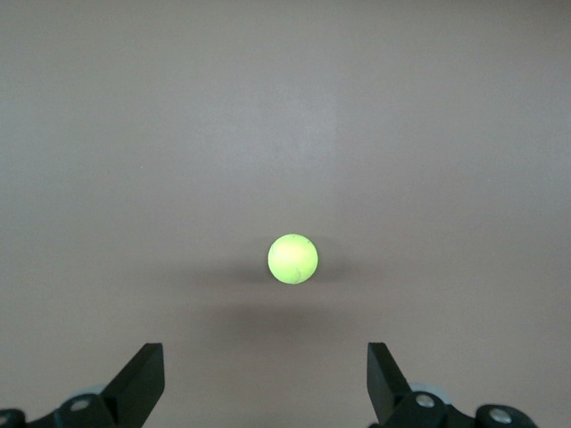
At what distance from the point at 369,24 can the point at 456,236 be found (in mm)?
320

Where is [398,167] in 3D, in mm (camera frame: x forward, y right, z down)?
(480, 153, -70)

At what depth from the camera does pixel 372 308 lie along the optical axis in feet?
1.705

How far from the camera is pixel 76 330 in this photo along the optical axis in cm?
52.1

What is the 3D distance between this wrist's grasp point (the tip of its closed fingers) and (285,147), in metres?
0.347

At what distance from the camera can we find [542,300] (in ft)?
1.717

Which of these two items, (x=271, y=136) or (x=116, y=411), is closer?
(x=116, y=411)

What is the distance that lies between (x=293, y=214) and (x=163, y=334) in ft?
0.883

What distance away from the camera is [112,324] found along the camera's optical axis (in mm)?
520

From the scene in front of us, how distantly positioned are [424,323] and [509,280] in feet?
0.474

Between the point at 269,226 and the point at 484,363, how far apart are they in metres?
0.394

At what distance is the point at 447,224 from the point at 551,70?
0.815ft

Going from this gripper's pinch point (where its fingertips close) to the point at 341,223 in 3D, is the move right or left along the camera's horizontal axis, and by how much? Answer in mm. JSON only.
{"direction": "right", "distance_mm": 86}

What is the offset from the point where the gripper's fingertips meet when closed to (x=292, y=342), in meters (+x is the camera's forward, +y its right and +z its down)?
(0.362, 0.016, 0.129)

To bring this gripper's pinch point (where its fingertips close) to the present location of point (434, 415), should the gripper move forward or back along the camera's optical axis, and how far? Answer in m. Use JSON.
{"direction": "back", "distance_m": 0.066}

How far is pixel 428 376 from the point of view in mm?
533

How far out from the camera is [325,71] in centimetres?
46.0

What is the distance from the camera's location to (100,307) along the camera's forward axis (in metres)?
0.516

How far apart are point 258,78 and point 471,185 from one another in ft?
1.092

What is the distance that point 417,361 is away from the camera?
53.1 cm

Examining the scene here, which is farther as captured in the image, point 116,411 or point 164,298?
point 164,298

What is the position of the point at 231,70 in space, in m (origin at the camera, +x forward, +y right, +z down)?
(0.461, -0.076, -0.197)

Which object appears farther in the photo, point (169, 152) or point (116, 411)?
point (169, 152)

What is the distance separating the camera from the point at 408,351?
20.80 inches

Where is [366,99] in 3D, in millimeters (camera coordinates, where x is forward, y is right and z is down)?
(466, 105, -160)
